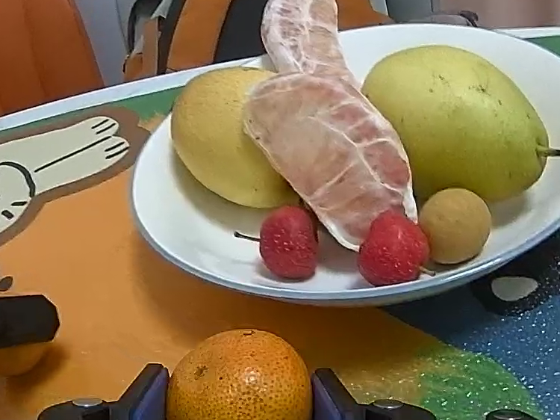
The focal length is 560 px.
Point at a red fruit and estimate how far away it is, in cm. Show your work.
Pixel: (393, 252)
Endpoints: (366, 237), (421, 267)
Span in pixels = √((421 − 366)² + (267 − 237)²) = 63 px
Actual span ≈ 2.1 cm
Depth = focal length × actual span ÷ span in pixels = 560 × 2.1 ÷ 63 = 18.7 cm
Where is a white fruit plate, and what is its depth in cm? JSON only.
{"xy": [185, 221], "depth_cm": 23.6}
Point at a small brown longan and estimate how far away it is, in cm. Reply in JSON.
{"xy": [455, 218], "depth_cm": 18.2}
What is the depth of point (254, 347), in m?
0.13
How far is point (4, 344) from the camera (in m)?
0.18
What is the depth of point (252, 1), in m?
0.62
